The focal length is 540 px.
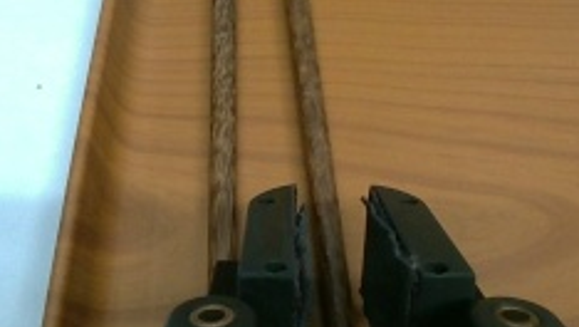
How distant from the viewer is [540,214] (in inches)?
4.96

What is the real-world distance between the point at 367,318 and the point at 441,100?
0.072 meters

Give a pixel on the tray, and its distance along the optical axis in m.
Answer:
(560, 105), 0.144 m

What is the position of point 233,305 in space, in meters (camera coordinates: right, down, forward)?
(-0.007, 0.019, 0.069)

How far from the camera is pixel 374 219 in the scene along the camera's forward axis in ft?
0.297

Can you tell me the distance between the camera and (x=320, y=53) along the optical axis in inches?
5.82

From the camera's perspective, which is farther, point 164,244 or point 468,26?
point 468,26

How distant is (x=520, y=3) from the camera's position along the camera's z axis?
164mm

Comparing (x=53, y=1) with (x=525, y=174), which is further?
(x=53, y=1)

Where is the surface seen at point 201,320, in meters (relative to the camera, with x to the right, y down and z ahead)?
(-0.011, 0.020, 0.068)

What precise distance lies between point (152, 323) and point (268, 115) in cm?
5.8

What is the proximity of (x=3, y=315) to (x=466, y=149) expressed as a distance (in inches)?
4.38

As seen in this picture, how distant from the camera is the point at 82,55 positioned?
5.77 inches

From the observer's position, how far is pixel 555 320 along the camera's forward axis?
66 millimetres

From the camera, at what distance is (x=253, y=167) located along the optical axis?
0.125 metres

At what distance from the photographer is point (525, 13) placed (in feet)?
0.532

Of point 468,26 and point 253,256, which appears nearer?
point 253,256

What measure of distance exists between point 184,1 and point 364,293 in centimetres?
10.4
